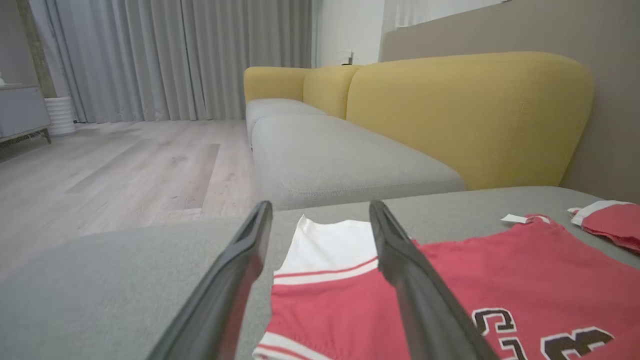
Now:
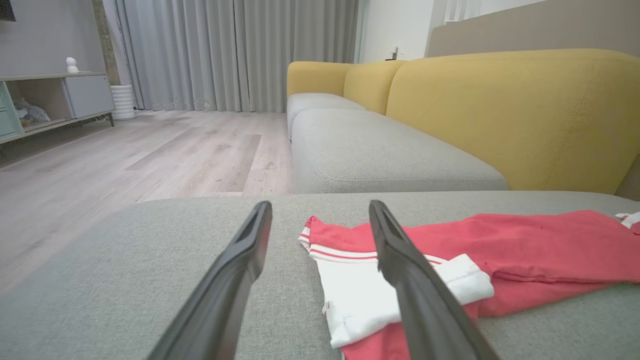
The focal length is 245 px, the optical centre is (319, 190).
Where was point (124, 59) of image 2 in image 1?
[60, 68]
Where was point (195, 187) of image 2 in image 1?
[148, 207]
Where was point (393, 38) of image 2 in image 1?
[348, 43]
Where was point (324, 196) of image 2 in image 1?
[287, 215]
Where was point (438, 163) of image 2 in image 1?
[400, 167]
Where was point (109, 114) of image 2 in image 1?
[44, 130]
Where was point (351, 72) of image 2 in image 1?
[309, 77]
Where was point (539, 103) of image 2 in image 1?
[488, 104]
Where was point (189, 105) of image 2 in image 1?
[138, 115]
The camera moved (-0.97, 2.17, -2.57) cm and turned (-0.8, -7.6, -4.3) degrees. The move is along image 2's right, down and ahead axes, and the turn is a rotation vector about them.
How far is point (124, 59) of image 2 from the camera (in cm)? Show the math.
In image 1: (60, 68)
Lens distortion: too large to triangulate
Depth by eye ≈ 295.7 cm
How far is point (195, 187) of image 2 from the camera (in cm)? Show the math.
In image 1: (148, 207)
Lens distortion: small
Without the rotation = (148, 207) rotated by (0.8, 7.6, 4.3) degrees = (192, 192)
Shift in y = 192 − 187 = 5 px, too small to triangulate
Depth by eye ≈ 123.3 cm
